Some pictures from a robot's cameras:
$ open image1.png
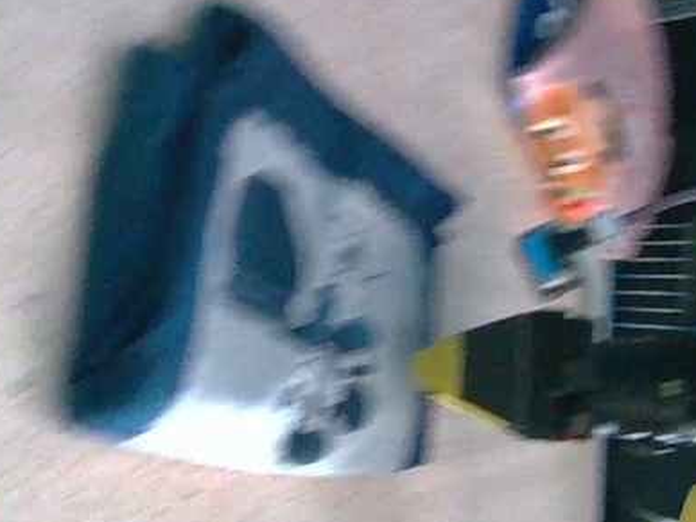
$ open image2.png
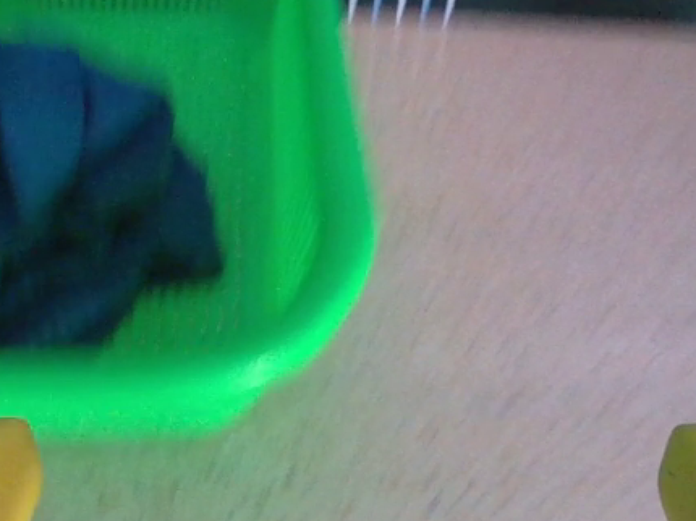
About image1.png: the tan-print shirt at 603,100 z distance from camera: 60.2 centimeters
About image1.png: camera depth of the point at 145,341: 27.3 centimeters
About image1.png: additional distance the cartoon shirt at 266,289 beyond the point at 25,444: 5.0 centimeters
